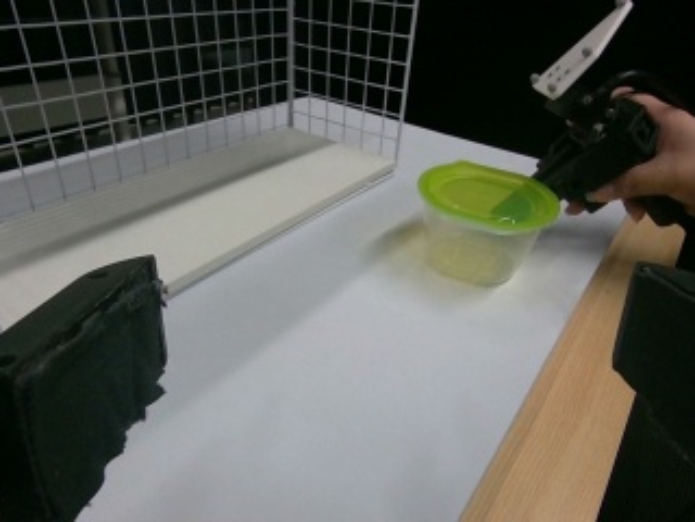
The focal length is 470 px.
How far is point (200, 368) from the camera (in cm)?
26.6
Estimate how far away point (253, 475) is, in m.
0.215
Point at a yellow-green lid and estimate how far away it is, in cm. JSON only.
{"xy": [494, 199], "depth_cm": 37.2}
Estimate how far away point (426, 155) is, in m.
0.580
